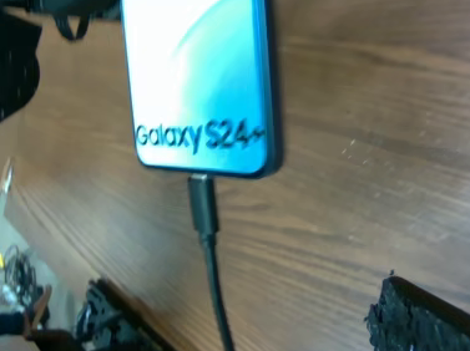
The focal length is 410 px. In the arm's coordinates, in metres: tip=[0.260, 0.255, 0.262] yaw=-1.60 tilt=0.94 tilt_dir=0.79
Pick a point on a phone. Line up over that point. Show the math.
Phone: pixel (193, 0)
Spot straight below the gripper: (453, 242)
Gap right in the picture ≈ -0.012 m
Gap up in the picture ≈ 0.086 m
Picture right, in the arm's axes = (cos(yaw), sin(yaw)) = (cos(-1.60), sin(-1.60)) = (-0.029, -1.000)
Picture up, in the arm's axes = (-sin(yaw), cos(yaw)) = (1.000, -0.029)
Move = gap right × picture right + gap up × picture up = -0.012 × (-0.029, -1.000) + 0.086 × (1.000, -0.029) = (0.086, 0.010) m
Target = tip + move = (0.260, 0.255) + (0.086, 0.010) = (0.346, 0.265) m
Length of the move = √(0.086² + 0.010²) = 0.087 m
Already lined up (within 0.02 m)? 0.087 ≥ 0.02, so no
